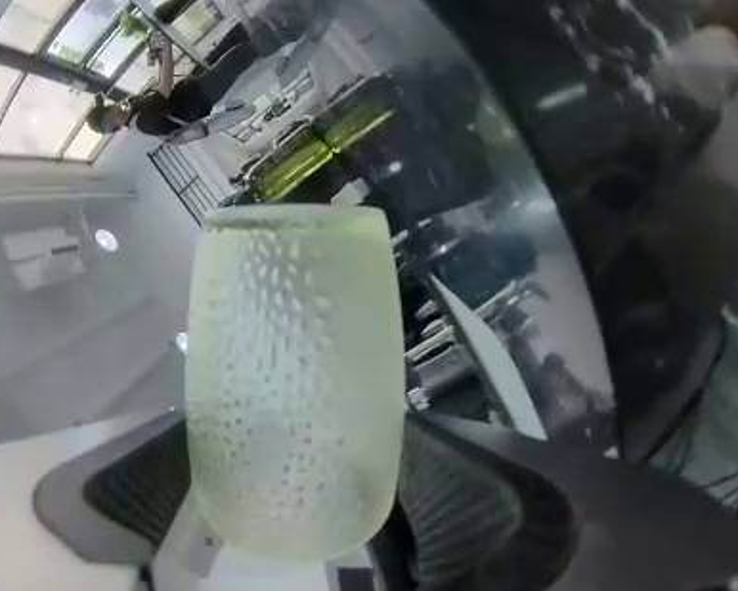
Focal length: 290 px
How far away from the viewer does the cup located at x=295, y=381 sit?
approximately 7.8 cm
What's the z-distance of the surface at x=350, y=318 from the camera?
approximately 8.2 cm
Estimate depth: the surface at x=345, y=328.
approximately 8.2 cm
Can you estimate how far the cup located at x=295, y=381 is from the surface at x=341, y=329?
approximately 1.9 cm
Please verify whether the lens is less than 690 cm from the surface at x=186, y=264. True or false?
true
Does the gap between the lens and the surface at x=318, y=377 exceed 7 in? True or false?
false
